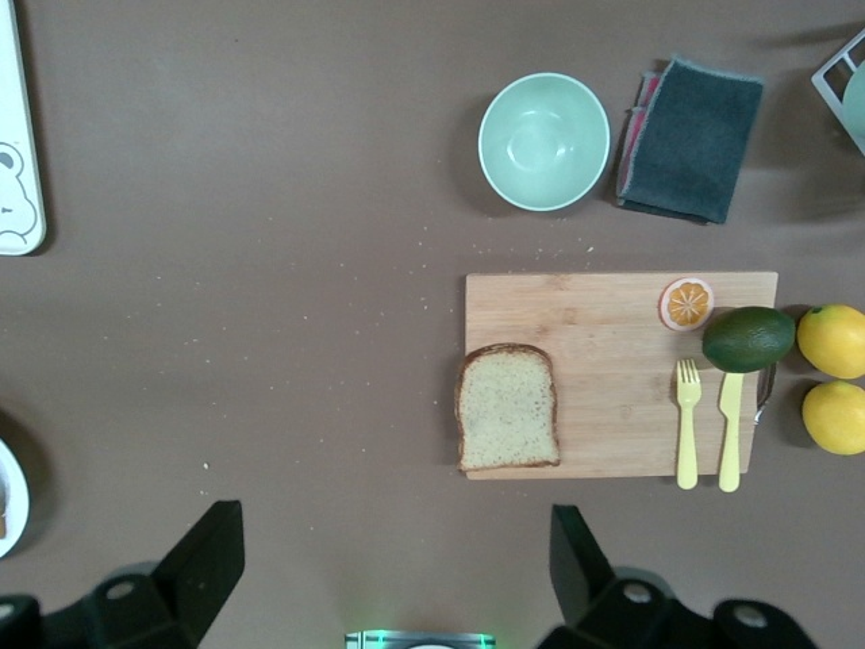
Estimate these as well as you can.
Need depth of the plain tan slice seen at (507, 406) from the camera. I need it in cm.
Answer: 56.4 cm.
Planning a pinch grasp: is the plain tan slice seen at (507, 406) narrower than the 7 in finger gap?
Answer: Yes.
